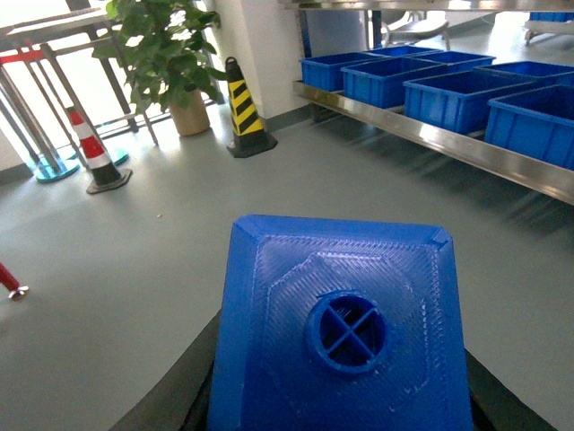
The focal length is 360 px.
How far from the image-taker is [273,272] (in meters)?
0.067

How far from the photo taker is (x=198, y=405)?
6.3cm

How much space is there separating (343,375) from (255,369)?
0.051ft

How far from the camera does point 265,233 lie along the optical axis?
2.72 inches

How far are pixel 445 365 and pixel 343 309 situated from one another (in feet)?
0.068

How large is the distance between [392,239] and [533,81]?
1.995 metres

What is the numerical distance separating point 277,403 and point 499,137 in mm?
1565

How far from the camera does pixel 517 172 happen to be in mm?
1307

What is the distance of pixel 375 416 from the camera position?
0.062 meters

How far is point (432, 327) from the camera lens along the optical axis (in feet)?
0.213

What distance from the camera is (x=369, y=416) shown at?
6.2 centimetres

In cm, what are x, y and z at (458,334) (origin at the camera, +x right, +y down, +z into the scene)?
(3.1, 2.1, 6.8)

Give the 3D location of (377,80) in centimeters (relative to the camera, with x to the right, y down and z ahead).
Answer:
(42.0, -73.9, 183.2)

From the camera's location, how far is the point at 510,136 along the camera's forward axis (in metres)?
1.324

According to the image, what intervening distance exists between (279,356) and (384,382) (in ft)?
0.063

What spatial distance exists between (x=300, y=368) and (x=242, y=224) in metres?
0.029

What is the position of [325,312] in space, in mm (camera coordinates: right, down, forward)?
(5, 15, 64)

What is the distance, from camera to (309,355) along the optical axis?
64 millimetres
